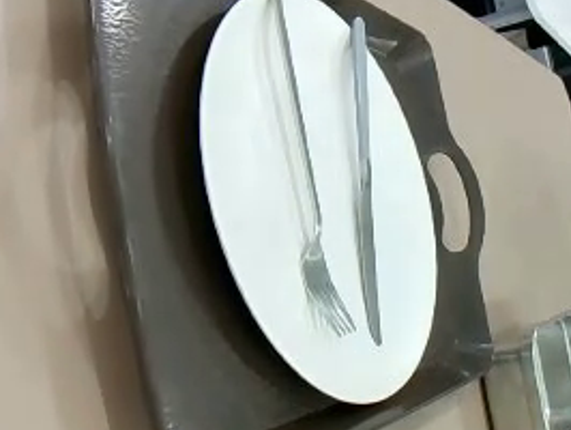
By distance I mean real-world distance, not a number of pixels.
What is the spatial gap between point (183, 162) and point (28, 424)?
15.6 cm

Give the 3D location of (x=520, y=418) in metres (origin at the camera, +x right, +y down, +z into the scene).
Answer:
(0.198, 0.172, 0.625)

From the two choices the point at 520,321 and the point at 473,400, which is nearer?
the point at 473,400

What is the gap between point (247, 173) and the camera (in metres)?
0.410

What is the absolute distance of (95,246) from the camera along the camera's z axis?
0.334 meters

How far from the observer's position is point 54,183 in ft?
1.055

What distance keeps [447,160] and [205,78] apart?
0.368m

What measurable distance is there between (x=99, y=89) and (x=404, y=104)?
1.122 ft

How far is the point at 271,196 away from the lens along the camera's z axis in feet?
1.386

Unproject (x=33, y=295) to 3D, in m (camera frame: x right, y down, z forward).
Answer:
(-0.101, 0.030, 0.300)

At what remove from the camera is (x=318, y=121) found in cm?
48.2

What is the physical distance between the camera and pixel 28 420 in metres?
0.283

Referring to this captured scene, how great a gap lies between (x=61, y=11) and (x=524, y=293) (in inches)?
24.48

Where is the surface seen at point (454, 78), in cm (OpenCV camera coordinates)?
(16.5, -13.8, 75.9)

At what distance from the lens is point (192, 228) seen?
1.254 feet

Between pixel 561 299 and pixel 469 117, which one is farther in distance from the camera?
pixel 561 299

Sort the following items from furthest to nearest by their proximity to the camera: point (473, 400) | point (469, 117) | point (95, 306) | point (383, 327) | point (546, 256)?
point (546, 256)
point (469, 117)
point (473, 400)
point (383, 327)
point (95, 306)

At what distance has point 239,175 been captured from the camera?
40.1 centimetres

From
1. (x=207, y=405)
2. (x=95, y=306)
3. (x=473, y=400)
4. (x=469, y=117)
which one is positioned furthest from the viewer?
(x=469, y=117)

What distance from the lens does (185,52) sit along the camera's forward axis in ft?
1.335

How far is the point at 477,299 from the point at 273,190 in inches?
10.91

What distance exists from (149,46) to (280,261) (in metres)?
0.132

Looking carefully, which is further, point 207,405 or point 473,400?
point 473,400
